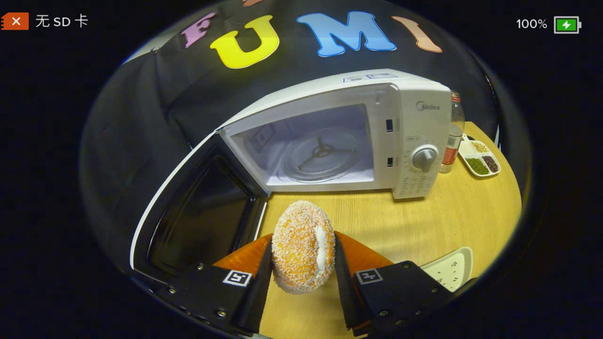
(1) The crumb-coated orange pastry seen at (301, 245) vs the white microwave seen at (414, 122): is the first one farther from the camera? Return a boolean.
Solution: False
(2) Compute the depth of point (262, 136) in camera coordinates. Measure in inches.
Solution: 16.3 inches
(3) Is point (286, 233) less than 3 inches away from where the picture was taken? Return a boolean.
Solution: False
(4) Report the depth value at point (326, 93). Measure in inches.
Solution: 6.6 inches
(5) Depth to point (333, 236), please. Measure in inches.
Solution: 4.7 inches
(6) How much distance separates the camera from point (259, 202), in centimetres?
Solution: 35.6 centimetres
